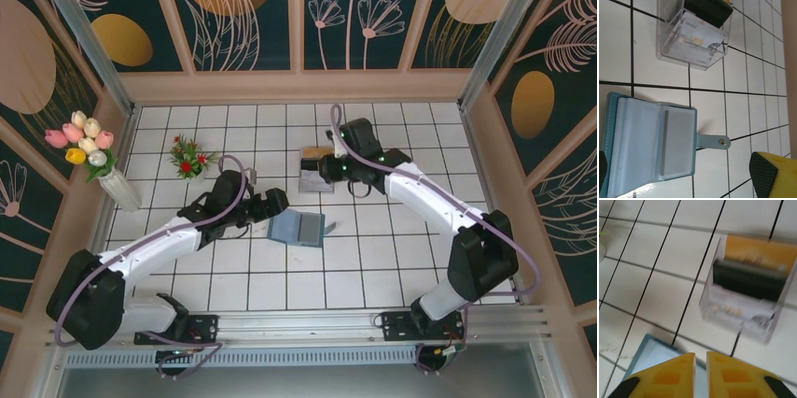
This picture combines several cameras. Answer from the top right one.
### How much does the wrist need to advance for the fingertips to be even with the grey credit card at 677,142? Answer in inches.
About 4.2 inches.

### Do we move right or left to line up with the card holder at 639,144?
Left.

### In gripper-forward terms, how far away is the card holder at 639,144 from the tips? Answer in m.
About 0.071 metres.

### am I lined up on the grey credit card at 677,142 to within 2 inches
No.

